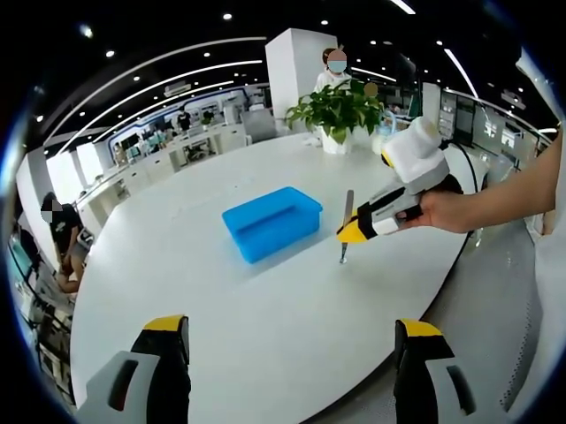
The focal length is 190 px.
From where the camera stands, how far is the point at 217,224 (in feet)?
1.400

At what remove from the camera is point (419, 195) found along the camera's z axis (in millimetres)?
179

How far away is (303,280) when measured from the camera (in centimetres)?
28.1

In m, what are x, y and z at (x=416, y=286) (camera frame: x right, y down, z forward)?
(0.197, 0.093, 0.237)

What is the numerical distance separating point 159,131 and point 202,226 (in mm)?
5148

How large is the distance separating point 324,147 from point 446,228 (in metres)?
0.721

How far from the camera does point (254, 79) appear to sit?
412.2 cm

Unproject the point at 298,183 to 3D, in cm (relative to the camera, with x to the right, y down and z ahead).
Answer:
(1.9, -13.4, 54.8)

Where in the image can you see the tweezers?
(349,203)

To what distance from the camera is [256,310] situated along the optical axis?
247mm

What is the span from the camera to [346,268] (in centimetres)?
28.8

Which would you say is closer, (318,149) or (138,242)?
(138,242)

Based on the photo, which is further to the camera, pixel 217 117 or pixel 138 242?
pixel 217 117

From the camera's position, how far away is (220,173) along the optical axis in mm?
712

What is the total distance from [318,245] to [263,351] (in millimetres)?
207

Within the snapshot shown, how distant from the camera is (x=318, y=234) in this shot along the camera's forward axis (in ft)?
1.183

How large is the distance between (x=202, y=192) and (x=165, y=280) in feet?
1.256

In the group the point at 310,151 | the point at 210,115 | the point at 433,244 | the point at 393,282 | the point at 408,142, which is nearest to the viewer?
the point at 408,142
